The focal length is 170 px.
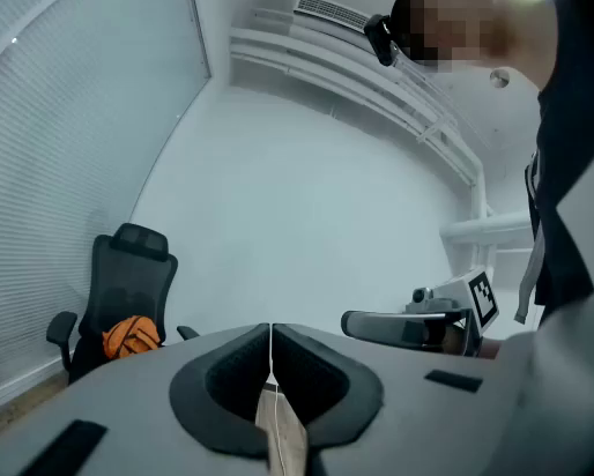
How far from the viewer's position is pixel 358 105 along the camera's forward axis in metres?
1.744

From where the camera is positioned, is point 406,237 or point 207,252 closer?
point 207,252

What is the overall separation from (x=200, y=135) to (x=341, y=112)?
1469 mm

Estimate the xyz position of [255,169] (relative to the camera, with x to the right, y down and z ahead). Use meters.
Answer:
(-0.320, -0.559, 1.321)

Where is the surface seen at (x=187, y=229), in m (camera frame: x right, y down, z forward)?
(-0.770, -0.062, 1.085)

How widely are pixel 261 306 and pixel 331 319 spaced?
57.0 centimetres

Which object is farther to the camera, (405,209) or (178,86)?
(405,209)

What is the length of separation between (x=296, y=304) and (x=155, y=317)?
3.141 feet

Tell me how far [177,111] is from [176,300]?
56.05 inches

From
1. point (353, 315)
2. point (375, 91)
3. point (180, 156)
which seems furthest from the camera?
point (375, 91)

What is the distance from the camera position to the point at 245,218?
1.236 meters

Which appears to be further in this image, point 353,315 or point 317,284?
point 317,284

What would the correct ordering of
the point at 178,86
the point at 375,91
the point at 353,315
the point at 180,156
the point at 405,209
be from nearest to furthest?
the point at 353,315, the point at 178,86, the point at 180,156, the point at 375,91, the point at 405,209

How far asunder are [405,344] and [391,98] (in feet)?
6.732

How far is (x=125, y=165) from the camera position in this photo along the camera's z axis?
0.693 metres

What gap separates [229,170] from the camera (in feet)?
4.107

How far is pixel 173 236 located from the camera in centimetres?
104.3

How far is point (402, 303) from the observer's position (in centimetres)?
157.4

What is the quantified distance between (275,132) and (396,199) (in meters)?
1.346

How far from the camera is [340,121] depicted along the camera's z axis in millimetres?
1641

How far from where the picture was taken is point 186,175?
112.0 centimetres

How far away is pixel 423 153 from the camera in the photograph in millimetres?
1914

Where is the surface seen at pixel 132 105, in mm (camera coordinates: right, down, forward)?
(-859, -737, 548)
